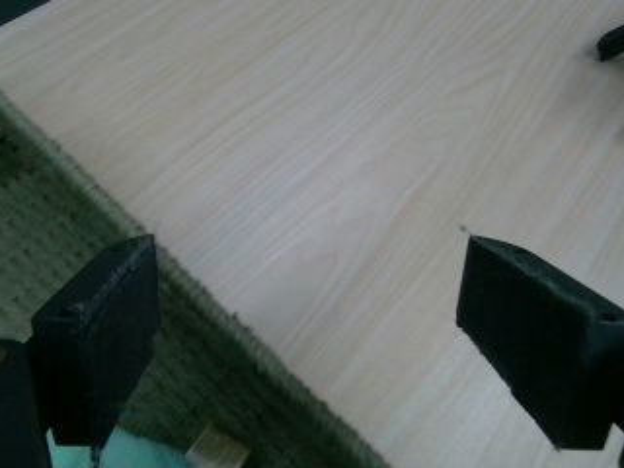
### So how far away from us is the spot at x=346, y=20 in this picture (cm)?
39.6 centimeters

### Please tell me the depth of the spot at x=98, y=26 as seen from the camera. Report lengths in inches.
14.4 inches

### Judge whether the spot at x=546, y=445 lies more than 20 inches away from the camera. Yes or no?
no

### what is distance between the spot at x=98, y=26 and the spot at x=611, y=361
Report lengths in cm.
43.3 centimeters

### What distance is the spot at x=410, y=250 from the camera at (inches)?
11.3 inches

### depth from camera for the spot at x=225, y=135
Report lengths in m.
0.317 meters

